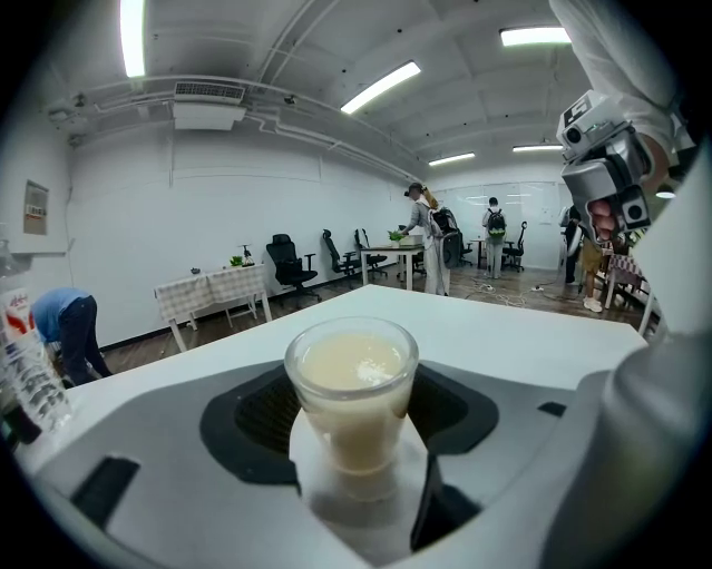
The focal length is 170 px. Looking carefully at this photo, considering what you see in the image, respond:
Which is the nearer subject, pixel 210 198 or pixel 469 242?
pixel 210 198

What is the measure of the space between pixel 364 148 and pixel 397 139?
1.179 metres

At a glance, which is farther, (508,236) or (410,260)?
(508,236)

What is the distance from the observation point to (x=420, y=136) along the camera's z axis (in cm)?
349.5

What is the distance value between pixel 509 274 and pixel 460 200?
269.3cm

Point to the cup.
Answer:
(351, 390)

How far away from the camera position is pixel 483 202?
386.1 centimetres

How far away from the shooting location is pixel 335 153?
313.0cm

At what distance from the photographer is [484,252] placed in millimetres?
4001

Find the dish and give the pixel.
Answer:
[315, 452]

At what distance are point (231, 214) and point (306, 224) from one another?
1305mm

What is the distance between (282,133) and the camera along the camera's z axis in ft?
6.409

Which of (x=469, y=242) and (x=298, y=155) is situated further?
(x=469, y=242)

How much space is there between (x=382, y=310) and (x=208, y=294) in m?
1.563

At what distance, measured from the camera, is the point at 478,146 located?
10.828 ft

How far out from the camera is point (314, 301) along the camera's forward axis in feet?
8.376

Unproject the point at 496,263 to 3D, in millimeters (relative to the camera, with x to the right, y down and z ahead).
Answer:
(2851, -428, 2826)

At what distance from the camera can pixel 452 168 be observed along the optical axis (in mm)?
4154

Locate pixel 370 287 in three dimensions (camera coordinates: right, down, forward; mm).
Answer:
(38, 9, 441)
